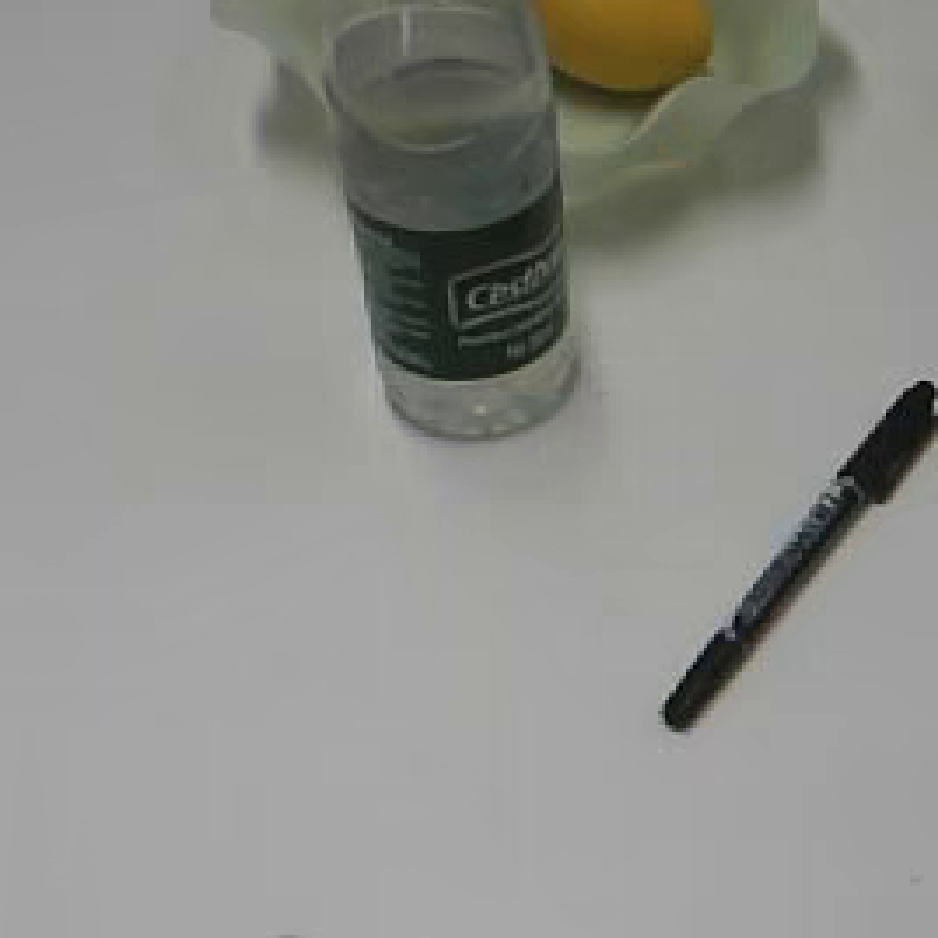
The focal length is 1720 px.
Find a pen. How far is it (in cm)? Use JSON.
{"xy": [908, 425], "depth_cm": 49.5}
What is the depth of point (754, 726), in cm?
43.8
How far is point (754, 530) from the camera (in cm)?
48.3
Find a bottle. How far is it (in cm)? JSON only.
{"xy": [442, 92], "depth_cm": 42.8}
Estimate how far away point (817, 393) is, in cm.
51.8
